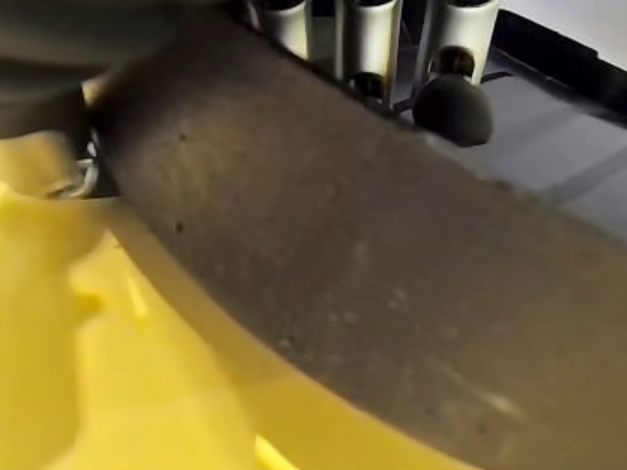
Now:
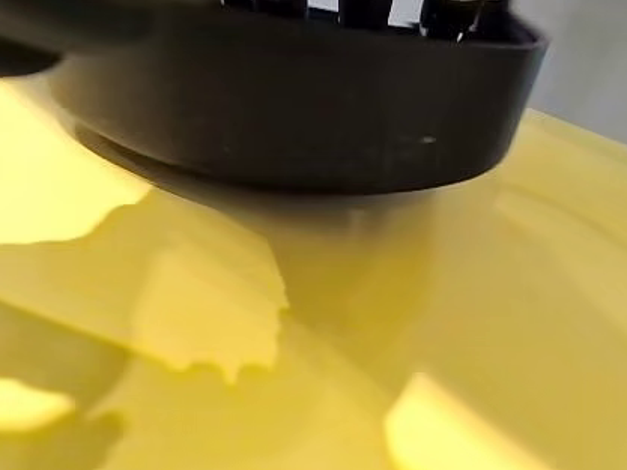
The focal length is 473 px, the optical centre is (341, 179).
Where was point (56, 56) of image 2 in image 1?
on the gripper
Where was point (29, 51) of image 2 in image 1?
on the gripper
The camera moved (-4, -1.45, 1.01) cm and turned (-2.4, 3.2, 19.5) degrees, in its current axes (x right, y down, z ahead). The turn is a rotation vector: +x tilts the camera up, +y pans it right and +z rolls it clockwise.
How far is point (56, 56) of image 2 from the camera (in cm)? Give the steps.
Same point in image 1: it moves with the camera, so can't triangulate
Depth ~ 7.3 cm
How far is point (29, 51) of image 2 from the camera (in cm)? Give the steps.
Same point in image 1: it moves with the camera, so can't triangulate
Depth ~ 6.8 cm
